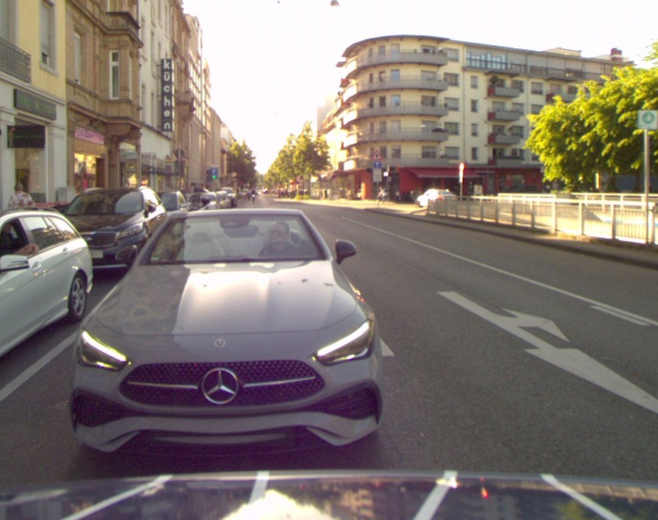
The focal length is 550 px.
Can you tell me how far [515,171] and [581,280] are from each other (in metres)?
63.1

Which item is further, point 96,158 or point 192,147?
point 192,147

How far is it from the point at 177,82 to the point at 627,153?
3113 centimetres

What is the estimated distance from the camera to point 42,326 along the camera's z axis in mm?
5471

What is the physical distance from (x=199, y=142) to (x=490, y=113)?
113 feet

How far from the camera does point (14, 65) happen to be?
13.4 m

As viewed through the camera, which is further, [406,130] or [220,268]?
[406,130]

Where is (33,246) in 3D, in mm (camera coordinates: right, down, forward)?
(-3164, -128, 5585)

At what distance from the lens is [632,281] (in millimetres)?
10801

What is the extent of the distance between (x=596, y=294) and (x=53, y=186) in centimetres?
1537

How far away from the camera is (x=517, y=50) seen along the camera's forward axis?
6791 centimetres

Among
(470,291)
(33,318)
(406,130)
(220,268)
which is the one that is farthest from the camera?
(406,130)

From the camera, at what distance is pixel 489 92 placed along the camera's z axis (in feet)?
218

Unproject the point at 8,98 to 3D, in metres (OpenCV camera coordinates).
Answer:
(-8.55, -4.24, 13.44)

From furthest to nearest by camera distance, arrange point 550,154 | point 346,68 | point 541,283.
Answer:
point 346,68, point 550,154, point 541,283

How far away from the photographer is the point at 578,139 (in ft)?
106

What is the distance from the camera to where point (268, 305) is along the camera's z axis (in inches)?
141

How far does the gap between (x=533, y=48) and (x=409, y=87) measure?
62.3 ft

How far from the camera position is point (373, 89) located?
60361mm

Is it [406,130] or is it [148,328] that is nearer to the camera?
[148,328]

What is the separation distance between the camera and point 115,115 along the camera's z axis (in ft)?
73.1

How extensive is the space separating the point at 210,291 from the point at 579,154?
109ft

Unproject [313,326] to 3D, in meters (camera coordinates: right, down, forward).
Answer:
(-0.12, 0.38, 3.38)
